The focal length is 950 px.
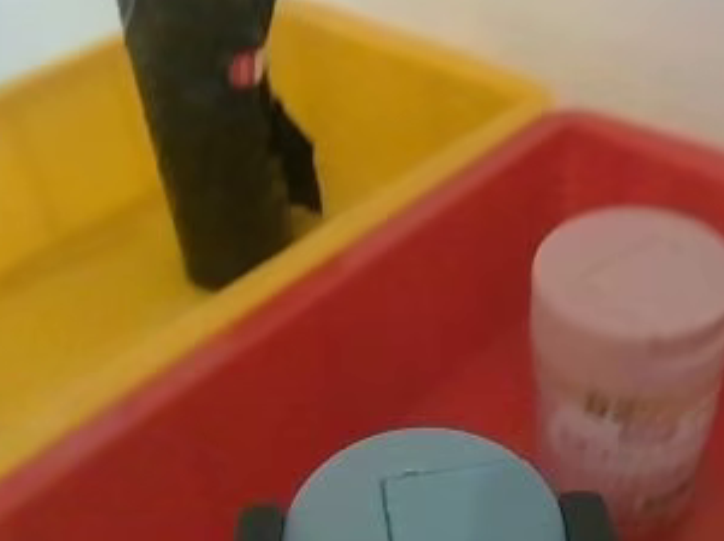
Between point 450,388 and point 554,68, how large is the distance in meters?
0.17

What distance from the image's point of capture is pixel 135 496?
22.5 cm

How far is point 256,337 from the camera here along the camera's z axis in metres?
0.24

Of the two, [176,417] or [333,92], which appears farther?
[333,92]

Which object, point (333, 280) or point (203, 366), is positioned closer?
point (203, 366)

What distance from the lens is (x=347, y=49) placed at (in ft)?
1.20

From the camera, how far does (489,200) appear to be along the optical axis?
0.29 metres

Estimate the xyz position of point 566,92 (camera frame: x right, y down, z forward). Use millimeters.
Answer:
(87, -75, 405)

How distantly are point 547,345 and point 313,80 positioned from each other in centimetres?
19.9

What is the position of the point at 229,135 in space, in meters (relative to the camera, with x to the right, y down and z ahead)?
(-0.043, -0.044, 0.314)

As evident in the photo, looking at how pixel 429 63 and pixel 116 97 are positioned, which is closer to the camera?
pixel 429 63

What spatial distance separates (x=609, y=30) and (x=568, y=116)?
90 millimetres

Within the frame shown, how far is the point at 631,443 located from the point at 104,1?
0.47 m

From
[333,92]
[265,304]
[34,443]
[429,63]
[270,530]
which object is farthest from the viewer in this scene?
[333,92]

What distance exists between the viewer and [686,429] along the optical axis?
0.23 m

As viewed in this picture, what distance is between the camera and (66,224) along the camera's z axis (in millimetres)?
389

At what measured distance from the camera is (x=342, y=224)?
0.884ft

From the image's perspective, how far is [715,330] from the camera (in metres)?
0.21

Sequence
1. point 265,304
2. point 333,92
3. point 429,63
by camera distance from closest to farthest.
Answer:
point 265,304, point 429,63, point 333,92

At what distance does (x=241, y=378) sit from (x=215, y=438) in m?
0.02

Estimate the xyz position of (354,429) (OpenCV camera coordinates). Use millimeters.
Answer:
(-2, 47, 279)

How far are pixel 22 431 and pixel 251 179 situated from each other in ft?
0.45

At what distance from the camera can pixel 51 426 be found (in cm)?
21.6
